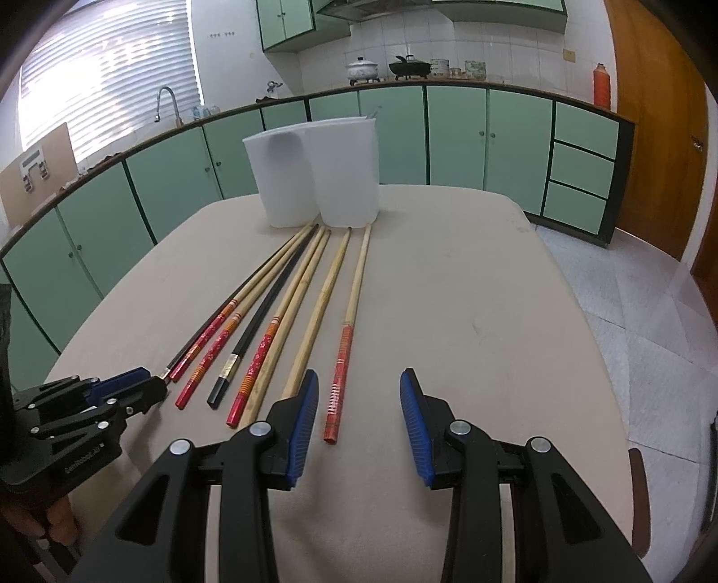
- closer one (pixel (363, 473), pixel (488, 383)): pixel (363, 473)
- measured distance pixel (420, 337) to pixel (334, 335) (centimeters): 5.7
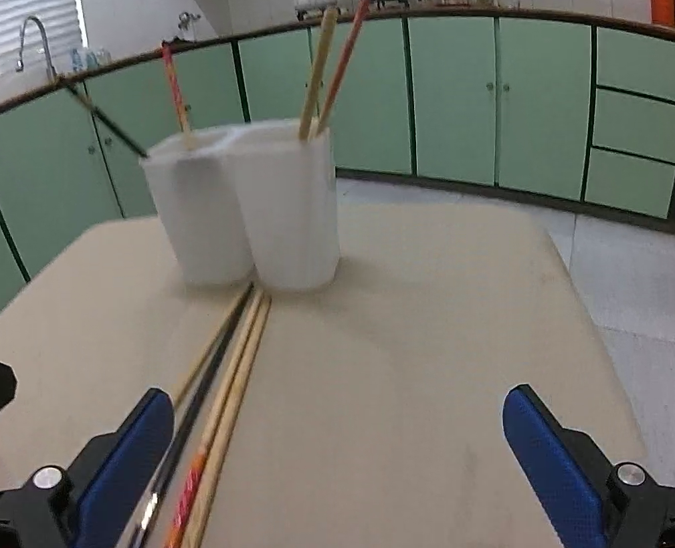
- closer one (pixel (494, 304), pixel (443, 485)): pixel (443, 485)
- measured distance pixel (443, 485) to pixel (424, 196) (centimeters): 160.1
